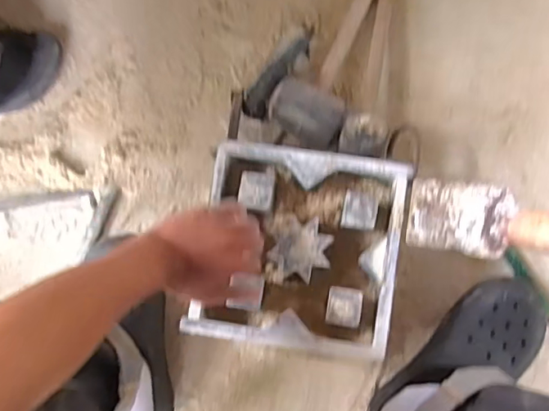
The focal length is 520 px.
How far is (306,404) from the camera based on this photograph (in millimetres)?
690

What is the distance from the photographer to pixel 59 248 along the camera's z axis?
0.758 meters

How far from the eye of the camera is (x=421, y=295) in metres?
0.707

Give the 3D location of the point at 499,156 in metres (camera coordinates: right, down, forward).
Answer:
(0.316, -0.067, 0.727)

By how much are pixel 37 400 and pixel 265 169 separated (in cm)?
40.2

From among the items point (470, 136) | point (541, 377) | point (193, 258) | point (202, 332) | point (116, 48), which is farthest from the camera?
point (116, 48)

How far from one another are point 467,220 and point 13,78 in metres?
0.660

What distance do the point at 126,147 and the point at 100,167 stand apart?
0.154 feet

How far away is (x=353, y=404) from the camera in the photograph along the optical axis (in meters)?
0.681

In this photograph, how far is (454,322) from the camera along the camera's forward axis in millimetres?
632

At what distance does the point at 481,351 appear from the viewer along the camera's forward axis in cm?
60.1

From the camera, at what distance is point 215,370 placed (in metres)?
0.708

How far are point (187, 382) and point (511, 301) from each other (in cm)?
43.8

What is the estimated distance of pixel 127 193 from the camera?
767mm

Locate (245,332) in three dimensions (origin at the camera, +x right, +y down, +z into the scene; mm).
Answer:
(-33, 145, 584)

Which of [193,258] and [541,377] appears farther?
[541,377]

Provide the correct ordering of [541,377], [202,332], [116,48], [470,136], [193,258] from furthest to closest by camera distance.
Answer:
[116,48], [470,136], [541,377], [202,332], [193,258]

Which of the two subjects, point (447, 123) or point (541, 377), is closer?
point (541, 377)

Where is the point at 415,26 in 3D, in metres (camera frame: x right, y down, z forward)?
(0.207, -0.259, 0.781)

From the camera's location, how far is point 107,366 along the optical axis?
1.777ft

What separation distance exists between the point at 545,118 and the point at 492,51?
4.88 inches

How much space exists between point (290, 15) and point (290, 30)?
2.5cm

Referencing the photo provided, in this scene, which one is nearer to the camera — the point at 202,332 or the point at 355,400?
the point at 202,332
